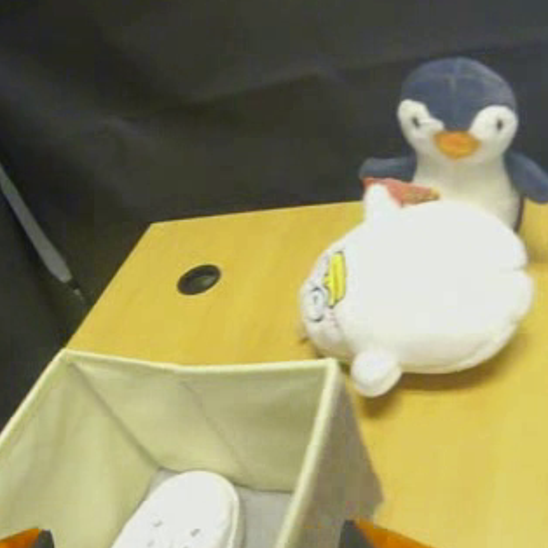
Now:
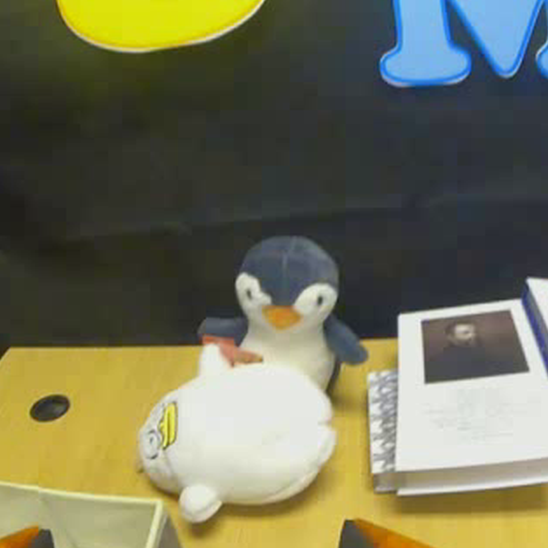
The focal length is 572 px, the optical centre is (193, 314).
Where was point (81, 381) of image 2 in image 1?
[231, 248]
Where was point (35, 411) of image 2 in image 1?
[183, 284]
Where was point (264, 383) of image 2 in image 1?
[442, 226]
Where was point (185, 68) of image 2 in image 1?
out of view
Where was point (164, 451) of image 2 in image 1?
[332, 310]
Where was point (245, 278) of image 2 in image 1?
[408, 104]
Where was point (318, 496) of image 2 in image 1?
[514, 362]
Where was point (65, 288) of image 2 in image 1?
[209, 160]
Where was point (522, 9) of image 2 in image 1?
out of view
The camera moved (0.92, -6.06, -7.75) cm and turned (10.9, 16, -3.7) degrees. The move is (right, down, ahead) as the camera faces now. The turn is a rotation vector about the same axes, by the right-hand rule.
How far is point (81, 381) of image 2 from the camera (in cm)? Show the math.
In image 1: (231, 248)
Lens distortion: too large to triangulate
Depth ≈ 79.9 cm
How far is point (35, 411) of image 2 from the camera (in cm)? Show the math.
In image 1: (183, 284)
Lens distortion: too large to triangulate
Depth ≈ 75.7 cm
